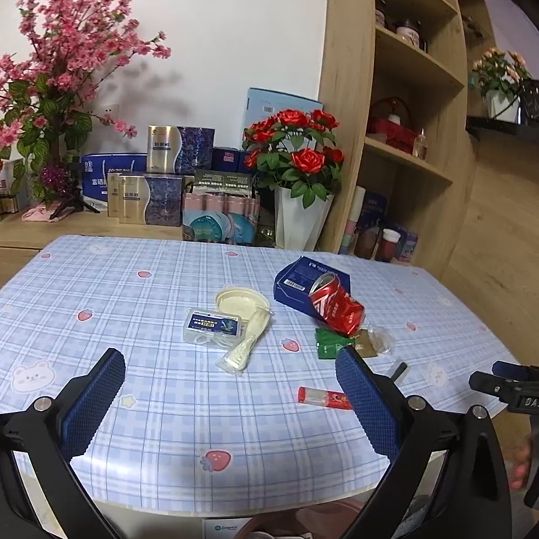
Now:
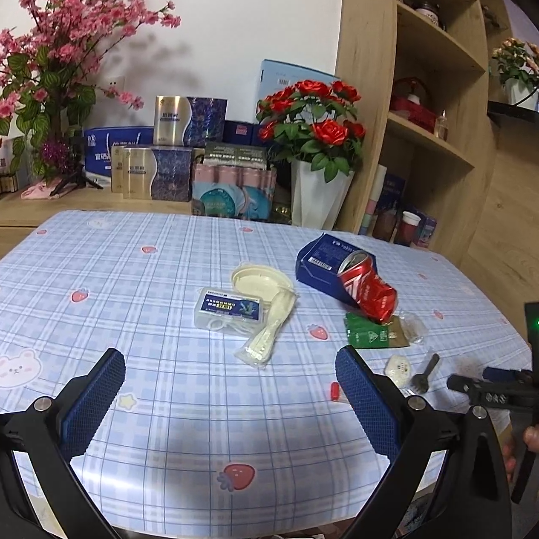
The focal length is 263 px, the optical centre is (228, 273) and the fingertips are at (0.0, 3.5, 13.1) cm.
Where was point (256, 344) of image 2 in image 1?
[234, 355]
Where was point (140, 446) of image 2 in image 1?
[138, 436]
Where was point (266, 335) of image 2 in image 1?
[242, 348]
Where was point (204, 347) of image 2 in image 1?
[191, 358]
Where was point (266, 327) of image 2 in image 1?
[243, 341]
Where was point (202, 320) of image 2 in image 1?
[189, 336]
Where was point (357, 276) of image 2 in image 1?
[324, 296]
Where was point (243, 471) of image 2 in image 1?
[221, 456]
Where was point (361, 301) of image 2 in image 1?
[329, 317]
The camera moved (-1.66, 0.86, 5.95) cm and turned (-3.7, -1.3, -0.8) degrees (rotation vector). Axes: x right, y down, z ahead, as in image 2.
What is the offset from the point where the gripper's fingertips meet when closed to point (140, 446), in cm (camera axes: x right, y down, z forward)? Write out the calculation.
In image 1: (138, 436)
Lens distortion: large, but it has little effect on this depth
With the camera's turn undone = (138, 436) rotated by (3.7, 1.3, 0.8) degrees = (146, 411)
Disparity in y = 411 − 446 = -35 px
Pixels from centre = 411 − 273 = 138 px
Depth = (focal length × move down − pixels from centre × move ahead) / disparity = (263 × 0.86 − 138 × 5.95) / (-35) = (226.18 − 821.1) / (-35) = -594.92 / (-35) = 17.0 cm
Right of the camera ≈ -7.1 cm
Down from the camera ≈ 14.0 cm
From the fingertips = (right, down, depth) − fingertips = (-7.1, 14.0, 17.0) − (0.0, 3.5, 13.1) = (-7.1, 10.5, 3.9) cm
If I closed now, would that point be between the fingertips? no
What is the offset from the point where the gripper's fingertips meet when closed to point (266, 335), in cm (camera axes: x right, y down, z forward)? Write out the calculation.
In image 1: (242, 348)
Lens distortion: small
With the camera's turn undone = (242, 348) rotated by (3.7, 1.3, 0.8) degrees = (247, 330)
Disparity in x = 247 − 266 = -19 px
Pixels from centre = 247 − 228 = 19 px
Depth = (focal length × move right − pixels from centre × move ahead) / disparity = (263 × (-1.66) − 19 × 5.95) / (-19) = (-436.58 − 113.05) / (-19) = -549.63 / (-19) = 28.9 cm
Right of the camera ≈ 4.3 cm
Down from the camera ≈ 7.0 cm
From the fingertips = (right, down, depth) − fingertips = (4.3, 7.0, 28.9) − (0.0, 3.5, 13.1) = (4.3, 3.5, 15.8) cm
If I closed now, would that point be between the fingertips? no
